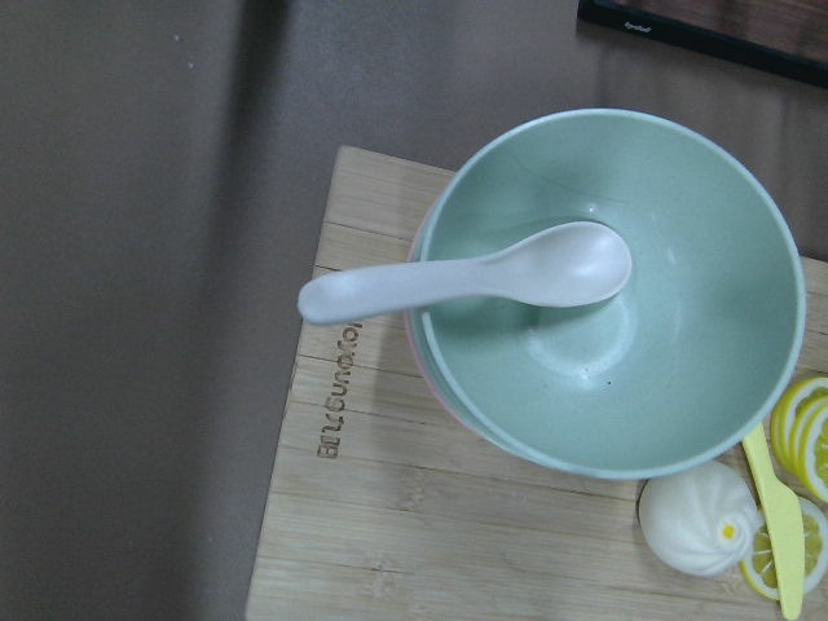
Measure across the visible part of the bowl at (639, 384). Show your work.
Real size ≈ 13.3 cm
Edge pixels: (594, 476), (619, 110)
Size in the image = √((619 - 594)² + (476 - 110)²) = 367 px
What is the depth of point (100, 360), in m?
0.29
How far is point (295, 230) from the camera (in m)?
0.31
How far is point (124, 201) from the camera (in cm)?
29.3
